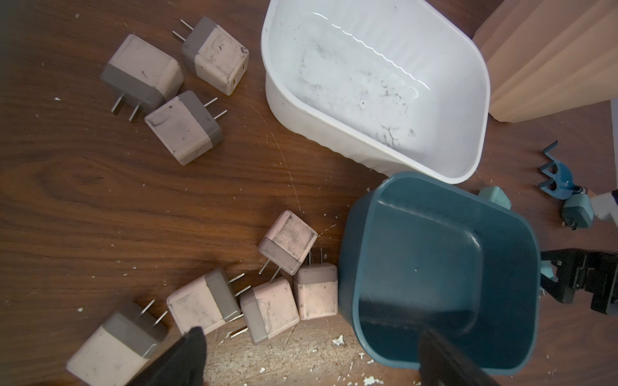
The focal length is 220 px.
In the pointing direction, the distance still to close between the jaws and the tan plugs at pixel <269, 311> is 0.067 m.
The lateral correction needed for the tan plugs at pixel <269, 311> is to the left.
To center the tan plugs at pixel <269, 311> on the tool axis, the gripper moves 0.034 m to the left and 0.075 m down.
